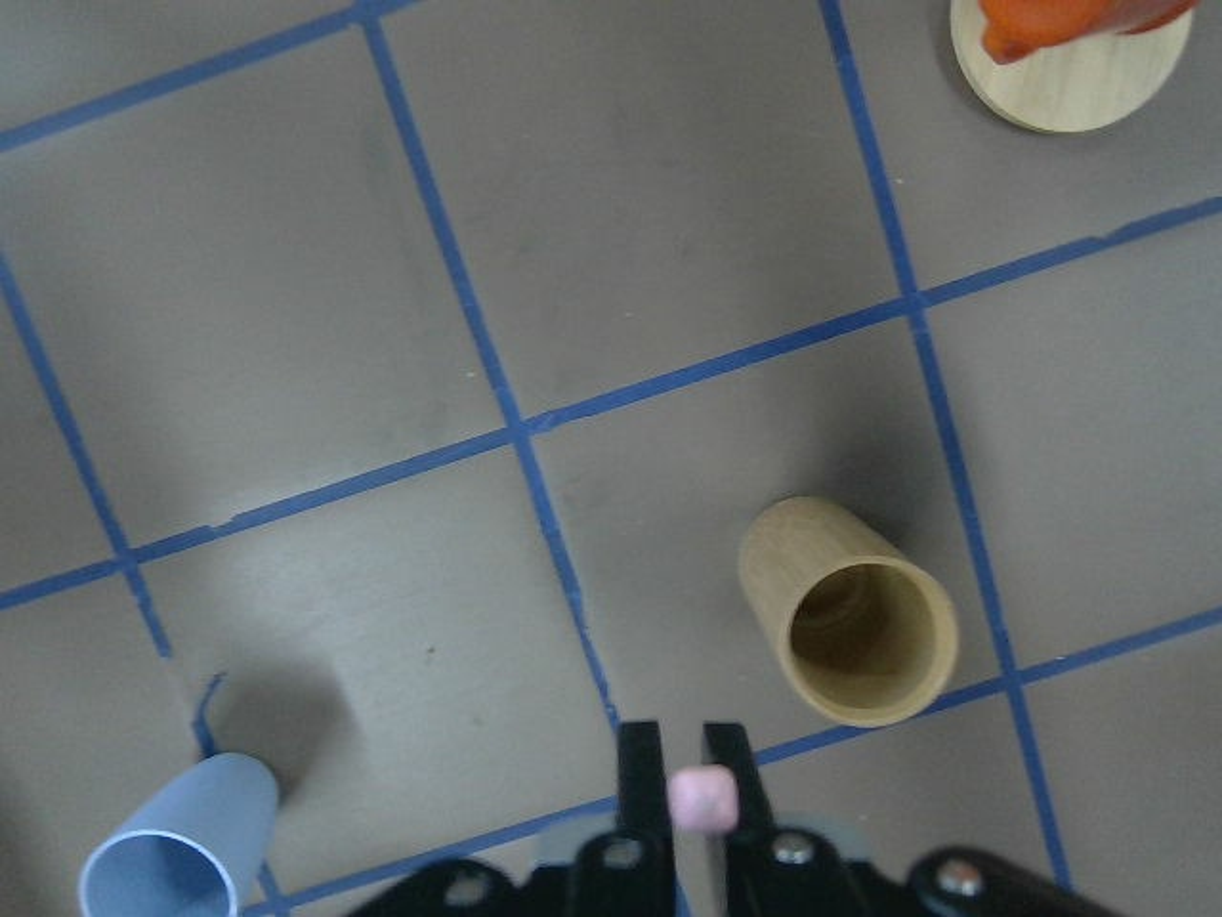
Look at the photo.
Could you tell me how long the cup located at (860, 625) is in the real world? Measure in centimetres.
I'd put the cup located at (860, 625) at 13.1 cm.
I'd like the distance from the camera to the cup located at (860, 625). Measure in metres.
Estimated at 0.476 m.
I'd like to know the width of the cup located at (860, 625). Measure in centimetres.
Roughly 7.7 cm.
